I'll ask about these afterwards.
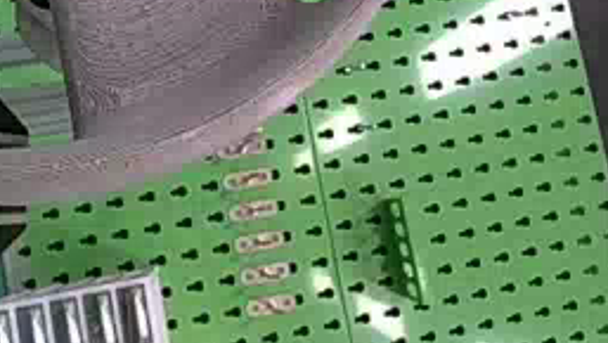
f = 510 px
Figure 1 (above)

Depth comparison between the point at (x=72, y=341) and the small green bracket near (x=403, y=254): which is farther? the small green bracket near (x=403, y=254)
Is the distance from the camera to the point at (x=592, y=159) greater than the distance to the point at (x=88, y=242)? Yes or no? yes
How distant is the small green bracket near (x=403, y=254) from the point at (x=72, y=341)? about 0.488 m
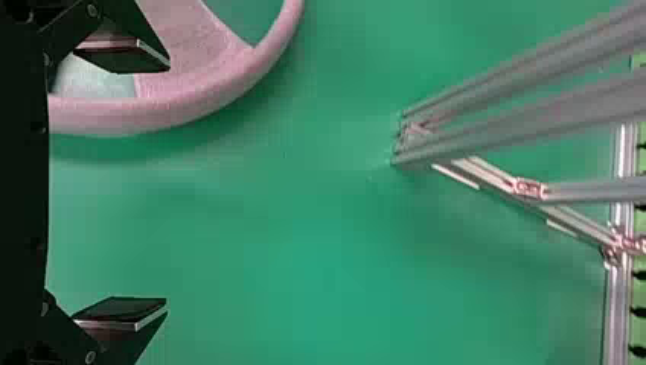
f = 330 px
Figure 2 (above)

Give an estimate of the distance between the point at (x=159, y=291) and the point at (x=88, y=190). about 0.082 m
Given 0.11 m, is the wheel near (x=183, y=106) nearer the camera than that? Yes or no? no
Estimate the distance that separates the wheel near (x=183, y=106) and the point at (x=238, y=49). about 0.074 m
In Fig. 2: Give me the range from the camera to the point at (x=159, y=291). about 0.226 m
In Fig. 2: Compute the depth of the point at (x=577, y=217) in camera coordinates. about 0.412 m
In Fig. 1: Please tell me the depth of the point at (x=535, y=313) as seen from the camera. about 0.882 m
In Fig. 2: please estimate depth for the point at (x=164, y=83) about 0.234 m
